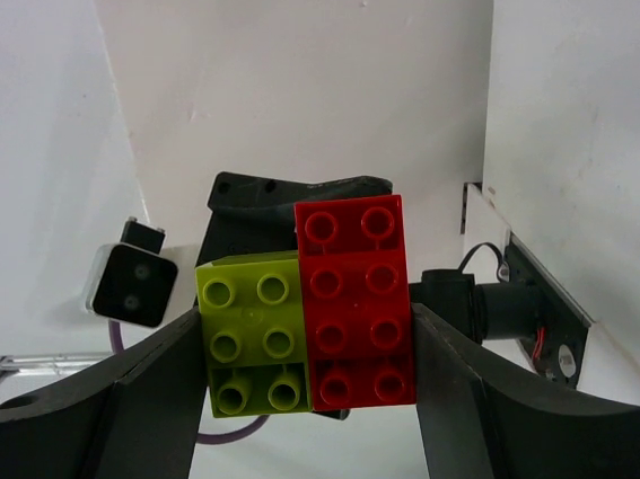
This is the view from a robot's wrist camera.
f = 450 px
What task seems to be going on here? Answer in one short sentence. A gripper is holding two toy bricks side by side.
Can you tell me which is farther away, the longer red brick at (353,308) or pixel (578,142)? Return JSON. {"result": "pixel (578,142)"}
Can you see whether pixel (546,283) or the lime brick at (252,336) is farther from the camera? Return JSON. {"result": "pixel (546,283)"}
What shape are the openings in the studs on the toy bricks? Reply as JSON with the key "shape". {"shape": "round"}
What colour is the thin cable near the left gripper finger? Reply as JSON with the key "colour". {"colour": "purple"}
